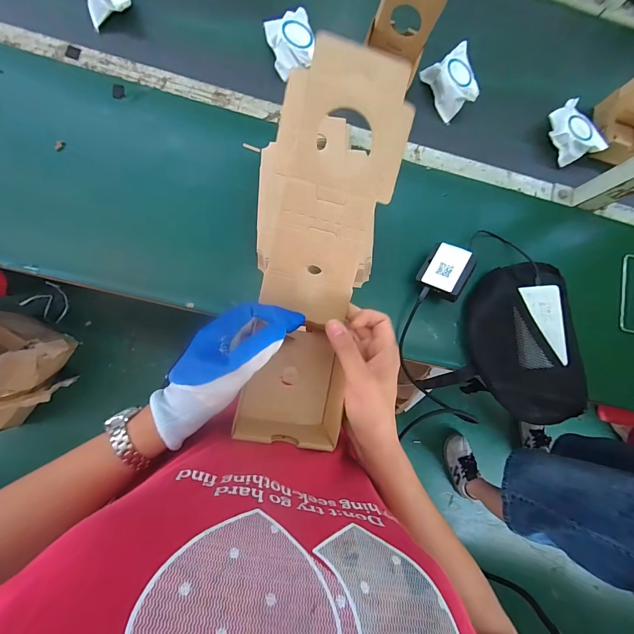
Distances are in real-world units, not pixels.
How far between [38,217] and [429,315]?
64.9 cm

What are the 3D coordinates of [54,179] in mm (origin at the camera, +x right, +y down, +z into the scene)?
(-416, -218, 520)

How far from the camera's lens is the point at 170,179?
533 mm

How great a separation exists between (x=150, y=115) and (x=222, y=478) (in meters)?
0.591

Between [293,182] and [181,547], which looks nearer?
[181,547]

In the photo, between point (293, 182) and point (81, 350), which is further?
point (81, 350)

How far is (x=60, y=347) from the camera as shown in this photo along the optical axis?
1.058m

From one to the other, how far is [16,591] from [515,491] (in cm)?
117.4

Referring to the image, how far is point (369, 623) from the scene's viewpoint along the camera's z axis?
16.8 cm

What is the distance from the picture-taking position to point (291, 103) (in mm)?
293

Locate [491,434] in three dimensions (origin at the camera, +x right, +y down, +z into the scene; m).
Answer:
(0.693, 0.467, 1.301)

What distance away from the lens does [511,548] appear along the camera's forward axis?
1275 millimetres

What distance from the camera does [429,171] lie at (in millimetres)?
593

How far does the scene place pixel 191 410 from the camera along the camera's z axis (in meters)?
0.282

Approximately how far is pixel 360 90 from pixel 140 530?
370mm

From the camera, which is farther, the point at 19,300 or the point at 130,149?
the point at 19,300

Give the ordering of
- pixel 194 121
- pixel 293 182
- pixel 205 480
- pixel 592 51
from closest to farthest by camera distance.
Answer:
pixel 205 480, pixel 293 182, pixel 194 121, pixel 592 51

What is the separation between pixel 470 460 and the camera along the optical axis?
1.250 metres

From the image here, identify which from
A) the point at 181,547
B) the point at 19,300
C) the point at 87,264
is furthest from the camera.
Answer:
the point at 19,300

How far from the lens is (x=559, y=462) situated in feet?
2.881

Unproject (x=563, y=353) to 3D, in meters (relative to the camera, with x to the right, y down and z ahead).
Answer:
(0.409, 0.061, 0.544)

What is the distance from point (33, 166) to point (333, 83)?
51.4 centimetres

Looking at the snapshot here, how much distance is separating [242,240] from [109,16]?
1.479ft
